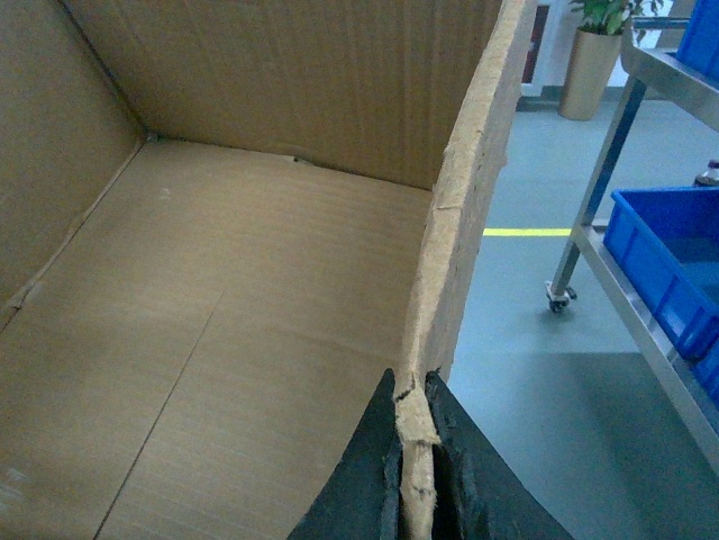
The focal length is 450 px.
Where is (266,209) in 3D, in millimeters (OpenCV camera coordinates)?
(-74, -51, 331)

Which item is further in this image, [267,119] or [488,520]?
[267,119]

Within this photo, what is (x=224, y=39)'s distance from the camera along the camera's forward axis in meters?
0.270

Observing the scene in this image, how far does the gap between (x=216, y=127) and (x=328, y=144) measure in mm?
94

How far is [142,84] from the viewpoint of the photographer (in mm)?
327

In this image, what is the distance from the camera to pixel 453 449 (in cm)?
7.1

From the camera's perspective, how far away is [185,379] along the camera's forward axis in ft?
0.871

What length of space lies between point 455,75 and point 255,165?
0.580ft

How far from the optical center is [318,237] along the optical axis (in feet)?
1.033

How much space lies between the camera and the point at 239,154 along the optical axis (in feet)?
1.184

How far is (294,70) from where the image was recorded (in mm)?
275

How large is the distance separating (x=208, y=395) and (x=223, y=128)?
203mm

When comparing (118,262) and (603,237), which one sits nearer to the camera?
(118,262)

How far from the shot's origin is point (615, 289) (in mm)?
1121

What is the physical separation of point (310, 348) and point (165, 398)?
88mm

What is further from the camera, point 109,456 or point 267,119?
point 267,119

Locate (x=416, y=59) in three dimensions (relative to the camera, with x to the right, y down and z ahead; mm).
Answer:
(26, -119, 242)

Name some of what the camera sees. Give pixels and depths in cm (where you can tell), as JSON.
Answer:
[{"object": "box", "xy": [248, 282], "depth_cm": 30.0}, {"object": "potted plant", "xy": [590, 68]}]
